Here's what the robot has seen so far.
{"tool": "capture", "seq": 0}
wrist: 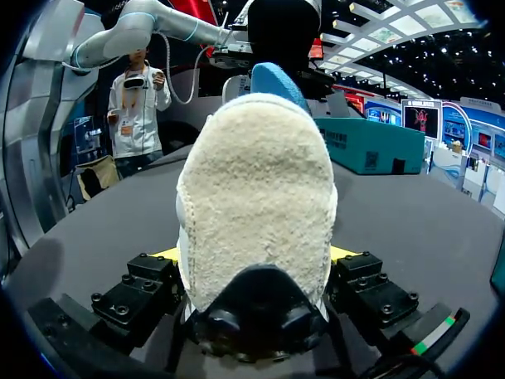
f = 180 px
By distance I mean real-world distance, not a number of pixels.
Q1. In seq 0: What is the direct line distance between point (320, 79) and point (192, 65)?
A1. 2909 mm

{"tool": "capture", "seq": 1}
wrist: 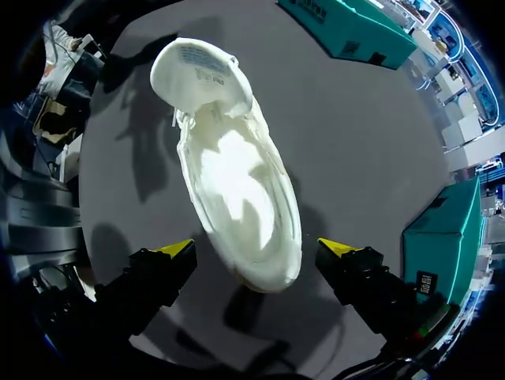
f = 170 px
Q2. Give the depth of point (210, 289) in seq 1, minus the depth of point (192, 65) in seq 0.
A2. -1965 mm

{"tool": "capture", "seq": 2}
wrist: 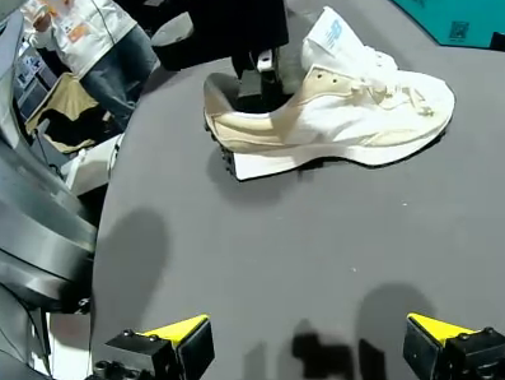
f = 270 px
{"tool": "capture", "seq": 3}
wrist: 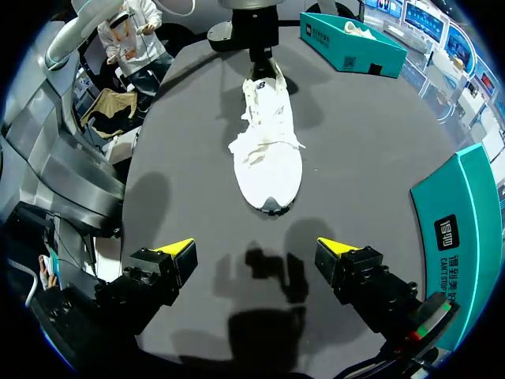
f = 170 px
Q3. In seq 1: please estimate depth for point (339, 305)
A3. 194 mm

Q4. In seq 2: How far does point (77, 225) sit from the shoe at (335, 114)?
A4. 683 mm

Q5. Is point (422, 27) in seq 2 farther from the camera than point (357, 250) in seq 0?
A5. yes

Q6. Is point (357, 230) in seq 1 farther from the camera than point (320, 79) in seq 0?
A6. yes

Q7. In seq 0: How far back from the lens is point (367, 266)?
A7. 64 mm

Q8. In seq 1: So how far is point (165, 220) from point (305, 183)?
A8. 202 mm

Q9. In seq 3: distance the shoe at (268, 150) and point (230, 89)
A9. 280 mm

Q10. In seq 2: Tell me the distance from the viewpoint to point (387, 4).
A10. 502 mm

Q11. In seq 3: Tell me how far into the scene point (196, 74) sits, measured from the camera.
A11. 475 mm

